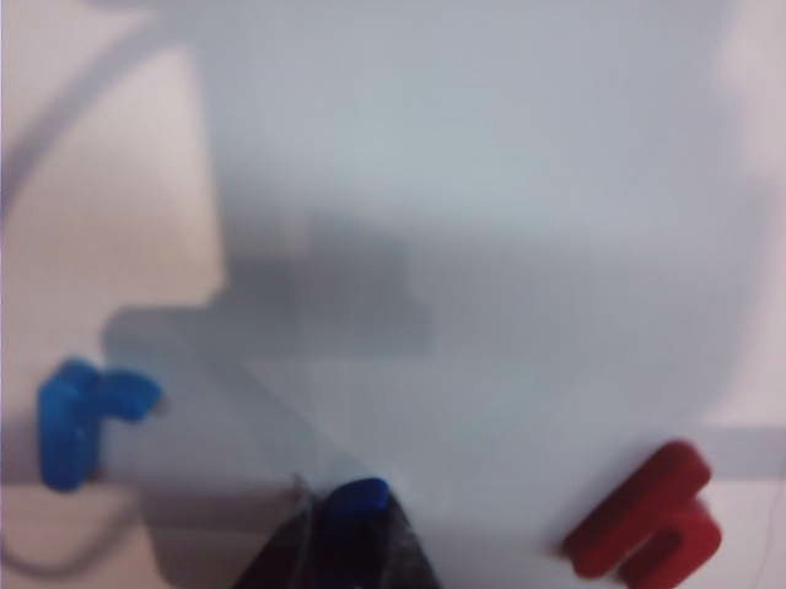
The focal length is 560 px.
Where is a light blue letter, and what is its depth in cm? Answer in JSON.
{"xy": [80, 411], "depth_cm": 8.3}
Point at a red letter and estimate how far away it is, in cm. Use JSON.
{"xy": [645, 522], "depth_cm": 9.6}
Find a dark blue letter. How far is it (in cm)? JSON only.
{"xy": [357, 497], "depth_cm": 9.4}
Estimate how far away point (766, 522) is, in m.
0.102
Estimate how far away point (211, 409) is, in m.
0.089
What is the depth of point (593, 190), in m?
0.075
